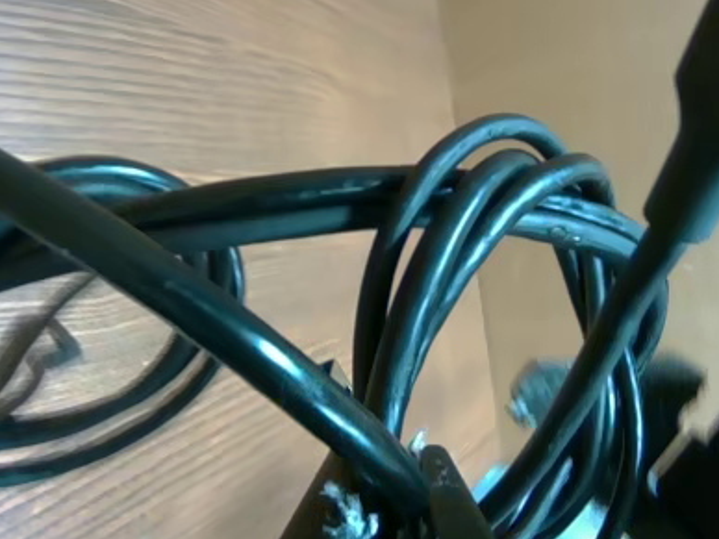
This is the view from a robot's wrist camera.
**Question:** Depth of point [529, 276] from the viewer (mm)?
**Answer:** 902 mm.

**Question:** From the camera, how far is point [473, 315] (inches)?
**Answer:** About 36.0 in.

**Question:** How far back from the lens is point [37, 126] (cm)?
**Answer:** Looks like 38.8 cm.

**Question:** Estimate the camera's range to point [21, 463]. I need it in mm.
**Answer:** 356 mm from the camera.

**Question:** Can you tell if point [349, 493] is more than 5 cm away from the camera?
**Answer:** yep

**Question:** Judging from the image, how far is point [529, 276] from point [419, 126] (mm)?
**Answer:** About 280 mm, straight-line.

